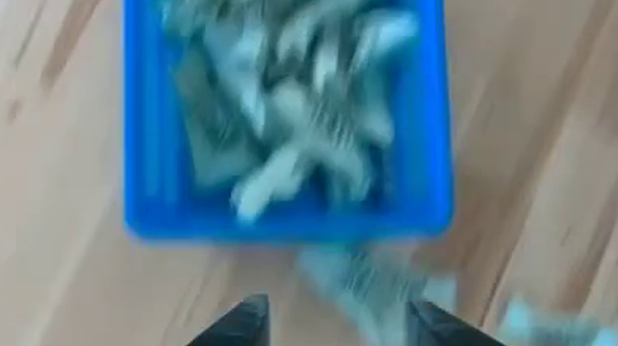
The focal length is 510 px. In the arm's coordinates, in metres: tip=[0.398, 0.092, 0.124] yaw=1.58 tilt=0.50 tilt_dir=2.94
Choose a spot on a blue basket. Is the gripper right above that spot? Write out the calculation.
Blue basket: at (418, 174)
Going straight down, the gripper lands at: (291, 316)
Error right in the picture ≈ 0.043 m
Error up in the picture ≈ 0.054 m
Picture right, in the arm's axes = (cos(yaw), sin(yaw)) = (cos(1.58), sin(1.58)) = (-0.009, 1.000)
Picture up, in the arm's axes = (-sin(yaw), cos(yaw)) = (-1.000, -0.009)
Move = error right × picture right + error up × picture up = 0.043 × (-0.009, 1.000) + 0.054 × (-1.000, -0.009) = (-0.054, 0.043) m
Goal = tip + move = (0.398, 0.092) + (-0.054, 0.043) = (0.344, 0.135) m
Distance to move = √((-0.054)² + 0.043²) = 0.069 m
Lined up (within 0.02 m)? 0.069 ≥ 0.02, so no
